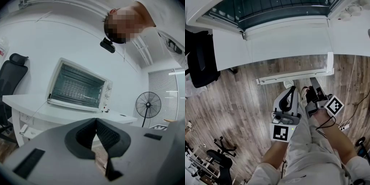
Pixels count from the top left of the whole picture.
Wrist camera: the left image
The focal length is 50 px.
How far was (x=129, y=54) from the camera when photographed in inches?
55.54

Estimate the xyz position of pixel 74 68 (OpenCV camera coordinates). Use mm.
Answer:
(-109, -146, 307)

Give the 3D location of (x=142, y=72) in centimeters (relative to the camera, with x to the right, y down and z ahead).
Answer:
(208.8, -82.7, 170.4)

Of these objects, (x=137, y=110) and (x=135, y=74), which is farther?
(x=135, y=74)

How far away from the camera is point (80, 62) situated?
0.765 m

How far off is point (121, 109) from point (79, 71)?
4.086 ft

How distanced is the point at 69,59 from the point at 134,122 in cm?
258.7

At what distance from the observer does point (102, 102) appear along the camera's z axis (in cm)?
38.8

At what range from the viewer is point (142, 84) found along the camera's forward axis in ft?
5.392

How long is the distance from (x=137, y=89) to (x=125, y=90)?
2.442 feet

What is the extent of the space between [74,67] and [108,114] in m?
0.412

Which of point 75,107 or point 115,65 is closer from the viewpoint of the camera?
point 75,107

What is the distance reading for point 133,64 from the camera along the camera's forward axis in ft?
4.854

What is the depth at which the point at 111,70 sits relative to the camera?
1027 millimetres

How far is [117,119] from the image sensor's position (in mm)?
313

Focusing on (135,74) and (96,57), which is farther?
(135,74)

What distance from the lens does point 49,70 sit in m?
0.596
